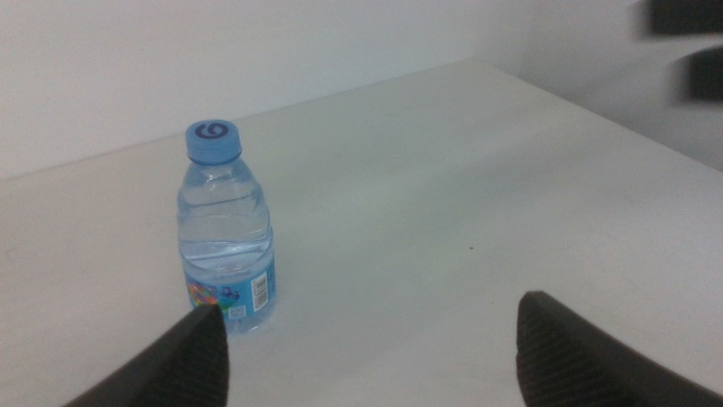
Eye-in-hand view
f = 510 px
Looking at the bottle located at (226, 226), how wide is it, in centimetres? About 6.0 centimetres.
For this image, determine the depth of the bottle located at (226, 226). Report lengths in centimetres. I'd estimate 32.9 centimetres.
